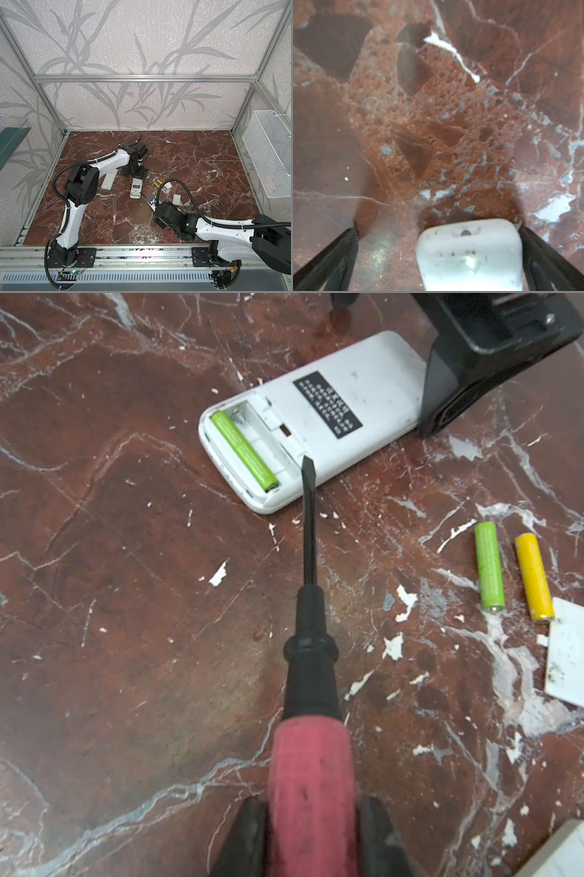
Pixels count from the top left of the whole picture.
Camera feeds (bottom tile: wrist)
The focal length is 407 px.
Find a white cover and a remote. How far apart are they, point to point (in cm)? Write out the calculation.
White cover: pixel (581, 658), depth ≈ 19.5 cm
Remote: pixel (331, 408), depth ≈ 20.0 cm
Offset in the image plane ≈ 16.6 cm
Depth offset = 20.0 − 19.5 = 0.5 cm
Total distance = √(offset in the image plane² + depth offset²) = √(16.6² + 0.5²) = 16.6 cm
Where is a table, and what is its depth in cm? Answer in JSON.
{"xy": [57, 595], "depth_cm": 16.1}
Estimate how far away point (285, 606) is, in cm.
17.9
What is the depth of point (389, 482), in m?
0.216
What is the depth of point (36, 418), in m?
0.185
